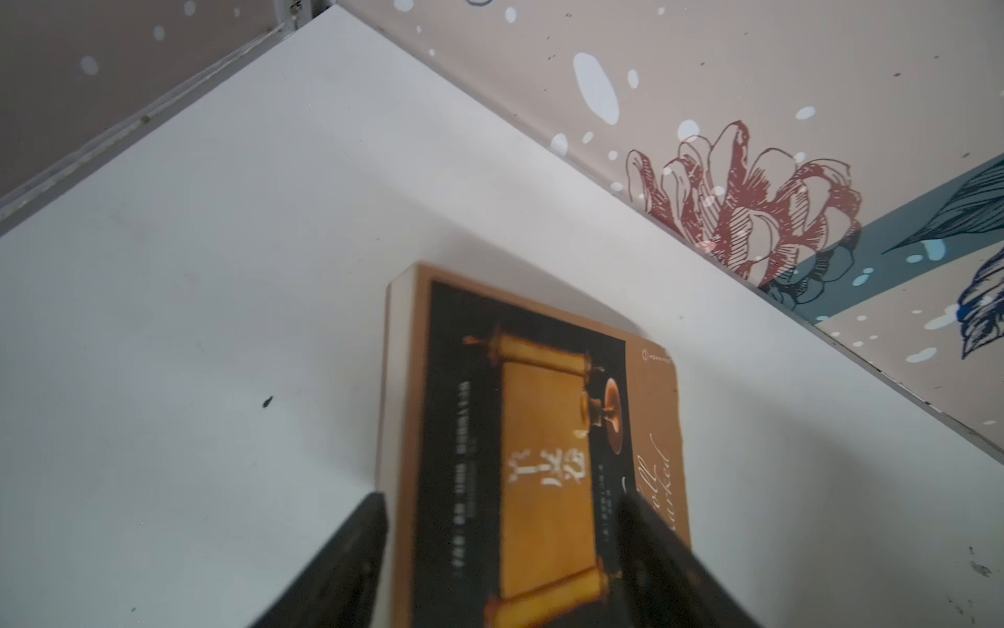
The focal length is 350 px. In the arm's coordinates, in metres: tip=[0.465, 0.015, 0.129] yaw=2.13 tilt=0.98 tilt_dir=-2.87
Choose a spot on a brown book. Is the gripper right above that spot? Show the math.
Brown book: pixel (497, 456)
Spot straight below the gripper: (469, 503)
Gap right in the picture ≈ 0.013 m
Gap up in the picture ≈ 0.015 m
Picture right, in the arm's axes = (cos(yaw), sin(yaw)) = (cos(2.13), sin(2.13)) = (-0.531, 0.848)
Picture up, in the arm's axes = (-sin(yaw), cos(yaw)) = (-0.848, -0.531)
Move = gap right × picture right + gap up × picture up = 0.013 × (-0.531, 0.848) + 0.015 × (-0.848, -0.531) = (-0.020, 0.003) m
Goal = tip + move = (0.465, 0.015) + (-0.020, 0.003) = (0.445, 0.018) m
Distance to move = √((-0.020)² + 0.003²) = 0.02022 m
Lined up (within 0.02 m)? 0.02022 ≥ 0.02, so no
